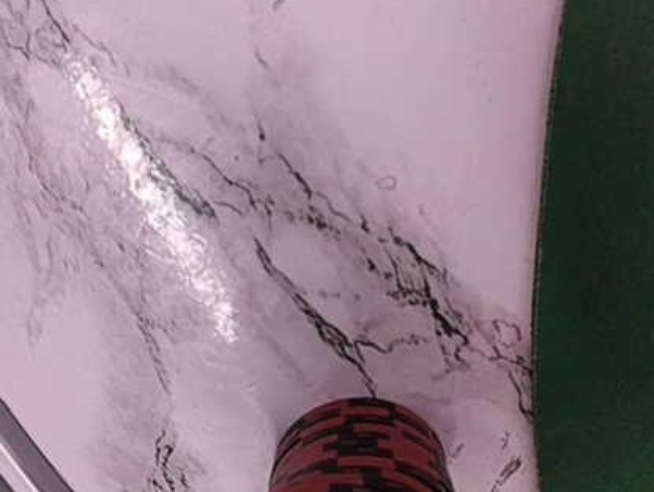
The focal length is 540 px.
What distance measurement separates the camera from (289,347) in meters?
0.11

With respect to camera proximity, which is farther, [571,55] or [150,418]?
[150,418]

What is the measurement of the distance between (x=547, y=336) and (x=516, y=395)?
15mm

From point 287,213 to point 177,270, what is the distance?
0.03m

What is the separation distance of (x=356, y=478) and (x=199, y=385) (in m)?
0.05

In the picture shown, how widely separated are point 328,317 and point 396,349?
0.02 m

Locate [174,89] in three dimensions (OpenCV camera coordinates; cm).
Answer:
(-3.1, -3.1, 10.3)

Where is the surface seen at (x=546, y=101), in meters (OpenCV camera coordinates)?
(0.043, -0.029, 0.100)

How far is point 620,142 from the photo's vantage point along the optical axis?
0.10 m

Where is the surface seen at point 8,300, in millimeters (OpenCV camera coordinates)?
(-75, 12, 113)

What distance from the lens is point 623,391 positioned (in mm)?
109

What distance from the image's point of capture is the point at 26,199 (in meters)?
0.11

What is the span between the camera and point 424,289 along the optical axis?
10.8 centimetres

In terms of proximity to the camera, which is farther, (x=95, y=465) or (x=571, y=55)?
(x=95, y=465)

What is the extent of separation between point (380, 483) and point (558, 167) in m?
0.07

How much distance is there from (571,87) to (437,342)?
5.9 centimetres

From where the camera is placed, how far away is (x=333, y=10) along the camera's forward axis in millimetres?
99

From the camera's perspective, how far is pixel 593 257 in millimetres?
104

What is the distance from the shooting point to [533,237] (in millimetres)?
105

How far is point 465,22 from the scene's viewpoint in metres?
0.10
